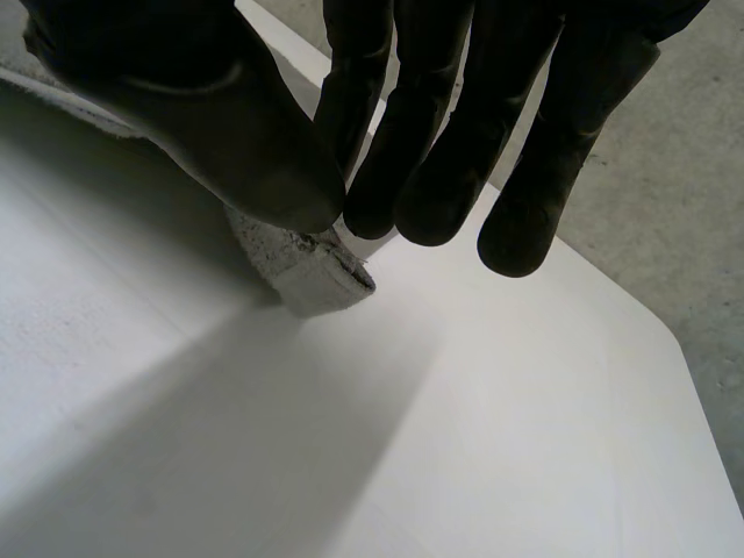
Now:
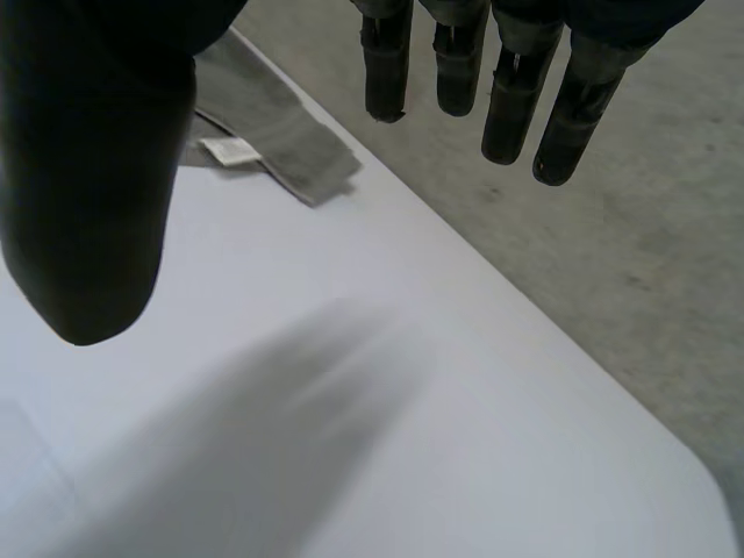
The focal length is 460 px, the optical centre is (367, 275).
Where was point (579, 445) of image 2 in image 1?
[552, 293]
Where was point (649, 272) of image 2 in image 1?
[604, 147]
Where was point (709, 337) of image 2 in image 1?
[661, 201]
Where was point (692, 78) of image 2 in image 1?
out of view
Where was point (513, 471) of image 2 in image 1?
[496, 301]
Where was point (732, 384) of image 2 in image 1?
[683, 242]
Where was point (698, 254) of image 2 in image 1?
[647, 122]
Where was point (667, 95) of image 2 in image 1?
out of view
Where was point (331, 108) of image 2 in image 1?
[287, 20]
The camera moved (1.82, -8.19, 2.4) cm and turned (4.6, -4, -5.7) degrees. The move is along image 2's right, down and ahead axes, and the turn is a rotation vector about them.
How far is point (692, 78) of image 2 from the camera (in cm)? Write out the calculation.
Match in image 1: out of view, so can't triangulate
Depth ≈ 47.9 cm
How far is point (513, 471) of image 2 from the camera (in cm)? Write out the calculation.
Match in image 1: (496, 301)
Lens distortion: small
With the camera's turn undone = (496, 301) rotated by (-4.6, 4, 5.7) degrees = (527, 354)
Parallax in y = 354 - 471 = -117 px
Pixels from centre = 354 - 275 = 79 px
Depth = (focal length × move down - pixels from centre × move ahead) / parallax = (460 × (-8.19) - 79 × 2.4) / (-117) = (-3767.4 - 189.6) / (-117) = -3957 / (-117) = 33.8 cm
